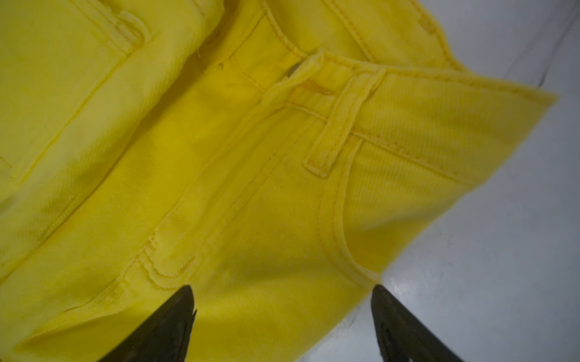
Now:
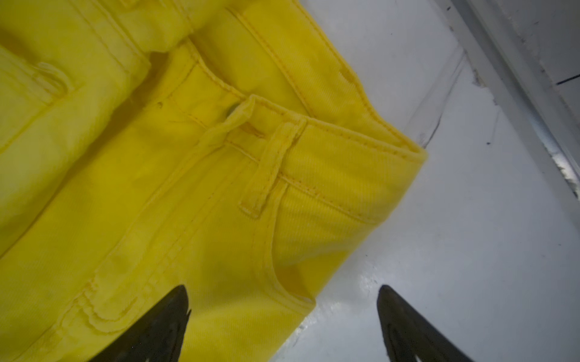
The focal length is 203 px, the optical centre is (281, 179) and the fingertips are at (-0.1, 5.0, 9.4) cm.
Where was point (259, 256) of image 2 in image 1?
[327, 218]
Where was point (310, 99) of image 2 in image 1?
[379, 56]
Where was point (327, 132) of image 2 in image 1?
[416, 78]
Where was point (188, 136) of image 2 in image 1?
[245, 100]
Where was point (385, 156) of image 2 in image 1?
[500, 97]
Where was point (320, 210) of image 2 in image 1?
[402, 168]
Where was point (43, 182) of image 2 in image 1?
[124, 130]
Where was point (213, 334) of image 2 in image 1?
[267, 301]
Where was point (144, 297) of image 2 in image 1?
[201, 256]
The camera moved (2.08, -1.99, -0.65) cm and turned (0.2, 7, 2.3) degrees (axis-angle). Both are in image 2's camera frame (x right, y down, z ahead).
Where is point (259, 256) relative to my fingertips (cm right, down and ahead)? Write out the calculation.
Same point in image 1: (327, 218)
Lens distortion: small
With the camera's turn undone = (327, 218) rotated by (-0.2, -7, -2.3) degrees = (303, 217)
Disparity in x = 303 - 259 = 44 px
Pixels from centre = 303 - 281 = 22 px
Depth = (focal length · move right - pixels from centre · move ahead) / disparity = (203 · 2.08 - 22 · (-0.65)) / 44 = (422.24 - (-14.3)) / 44 = 436.54 / 44 = 9.9 cm
Right of the camera ≈ -1.1 cm
Down from the camera ≈ 3.5 cm
From the fingertips = (right, down, depth) - fingertips = (-1.1, 3.5, 9.9) - (-0.1, 5.0, 9.4) = (-1.0, -1.5, 0.5) cm
Would the fingertips close on that exact spot? maybe
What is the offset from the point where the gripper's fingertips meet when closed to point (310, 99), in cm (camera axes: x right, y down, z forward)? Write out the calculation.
Same point in image 1: (379, 56)
Lens distortion: small
With the camera's turn undone = (379, 56) rotated by (-0.2, -7, -2.3) degrees = (345, 60)
Disparity in y = 60 - 99 = -39 px
Pixels from centre = 60 - 179 = -119 px
Depth = (focal length · move down - pixels from centre · move ahead) / disparity = (203 · (-1.99) - (-119) · (-0.65)) / (-39) = (-403.97 - 77.35) / (-39) = -481.32 / (-39) = 12.3 cm
Right of the camera ≈ 1.7 cm
Down from the camera ≈ -4.6 cm
From the fingertips = (right, down, depth) - fingertips = (1.7, -4.6, 12.3) - (-0.1, 5.0, 9.4) = (1.8, -9.6, 2.9) cm
Would the fingertips close on that exact spot? no
